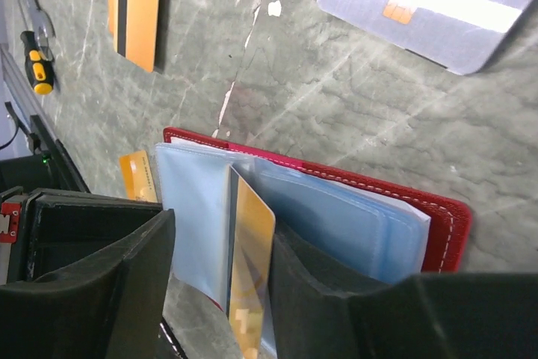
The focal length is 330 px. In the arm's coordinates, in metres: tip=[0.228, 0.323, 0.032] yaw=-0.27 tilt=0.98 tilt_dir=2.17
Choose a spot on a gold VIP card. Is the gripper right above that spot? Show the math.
Gold VIP card: pixel (252, 217)
Going straight down, the gripper lands at: (229, 214)
Offset right in the picture ≈ 0.020 m
Offset up in the picture ≈ 0.008 m
Picture right, in the arm's axes = (cos(yaw), sin(yaw)) = (cos(-0.27), sin(-0.27)) = (0.964, -0.267)
Picture up, in the arm's axes = (-sin(yaw), cos(yaw)) = (0.267, 0.964)
Move = offset right × picture right + offset up × picture up = 0.020 × (0.964, -0.267) + 0.008 × (0.267, 0.964) = (0.021, 0.002) m
New position = tip + move = (0.228, 0.323) + (0.021, 0.002) = (0.249, 0.325) m
Distance to move = √(0.021² + 0.002²) = 0.021 m
Lined up (within 0.02 m)? 0.021 ≥ 0.02, so no
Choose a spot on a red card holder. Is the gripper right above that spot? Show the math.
Red card holder: pixel (447, 211)
Going straight down, the gripper lands at: (229, 214)
Offset right in the picture ≈ 0.083 m
Offset up in the picture ≈ 0.024 m
Picture right, in the arm's axes = (cos(yaw), sin(yaw)) = (cos(-0.27), sin(-0.27)) = (0.964, -0.267)
Picture up, in the arm's axes = (-sin(yaw), cos(yaw)) = (0.267, 0.964)
Move = offset right × picture right + offset up × picture up = 0.083 × (0.964, -0.267) + 0.024 × (0.267, 0.964) = (0.086, 0.001) m
New position = tip + move = (0.228, 0.323) + (0.086, 0.001) = (0.314, 0.324) m
Distance to move = √(0.086² + 0.001²) = 0.086 m
Lined up (within 0.02 m)? 0.086 ≥ 0.02, so no
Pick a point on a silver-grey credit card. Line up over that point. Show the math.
Silver-grey credit card: pixel (452, 30)
Going straight down, the gripper lands at: (229, 214)
Offset right in the picture ≈ 0.076 m
Offset up in the picture ≈ 0.074 m
Picture right, in the arm's axes = (cos(yaw), sin(yaw)) = (cos(-0.27), sin(-0.27)) = (0.964, -0.267)
Picture up, in the arm's axes = (-sin(yaw), cos(yaw)) = (0.267, 0.964)
Move = offset right × picture right + offset up × picture up = 0.076 × (0.964, -0.267) + 0.074 × (0.267, 0.964) = (0.093, 0.051) m
New position = tip + move = (0.228, 0.323) + (0.093, 0.051) = (0.321, 0.374) m
Distance to move = √(0.093² + 0.051²) = 0.106 m
Lined up before moving (within 0.02 m)? 0.106 ≥ 0.02, so no
